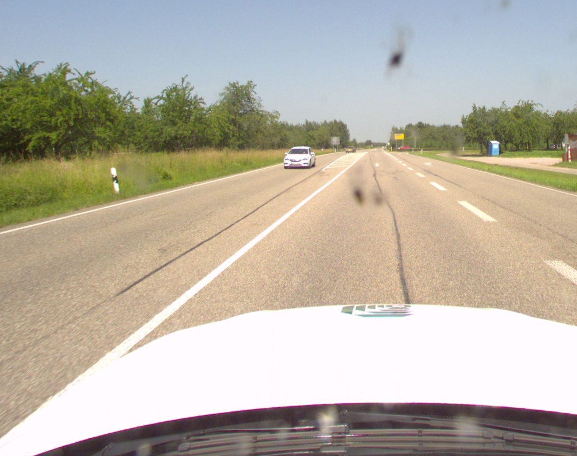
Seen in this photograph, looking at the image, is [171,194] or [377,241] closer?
[377,241]

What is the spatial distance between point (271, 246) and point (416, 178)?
44.4 feet

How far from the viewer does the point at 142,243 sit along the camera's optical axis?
763 cm

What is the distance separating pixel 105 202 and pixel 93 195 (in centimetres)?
121

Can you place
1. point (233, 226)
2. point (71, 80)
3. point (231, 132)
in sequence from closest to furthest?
1. point (233, 226)
2. point (71, 80)
3. point (231, 132)

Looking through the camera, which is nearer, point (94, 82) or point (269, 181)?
point (269, 181)

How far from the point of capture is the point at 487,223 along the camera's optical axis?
7.68m

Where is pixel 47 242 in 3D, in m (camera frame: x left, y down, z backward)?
(3.80, 0.13, -8.02)

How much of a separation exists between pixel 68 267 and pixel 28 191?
8910mm

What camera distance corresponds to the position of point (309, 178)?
20361mm

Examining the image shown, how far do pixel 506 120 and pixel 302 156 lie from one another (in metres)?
46.4

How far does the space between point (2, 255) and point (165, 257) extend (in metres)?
2.55

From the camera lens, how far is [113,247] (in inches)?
297

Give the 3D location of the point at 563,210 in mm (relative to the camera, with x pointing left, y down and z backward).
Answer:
(-6063, -270, -8654)

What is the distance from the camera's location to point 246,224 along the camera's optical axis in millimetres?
8741

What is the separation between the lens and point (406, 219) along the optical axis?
8419 mm

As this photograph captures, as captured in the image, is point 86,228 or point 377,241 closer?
point 377,241

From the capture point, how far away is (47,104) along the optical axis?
30278 millimetres

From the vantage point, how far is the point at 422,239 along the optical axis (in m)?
6.72

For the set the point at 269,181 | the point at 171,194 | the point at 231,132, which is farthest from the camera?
the point at 231,132

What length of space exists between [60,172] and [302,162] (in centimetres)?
1594

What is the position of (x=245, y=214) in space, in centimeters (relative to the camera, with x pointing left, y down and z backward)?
(87, -32, -1005)

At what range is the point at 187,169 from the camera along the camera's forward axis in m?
25.4
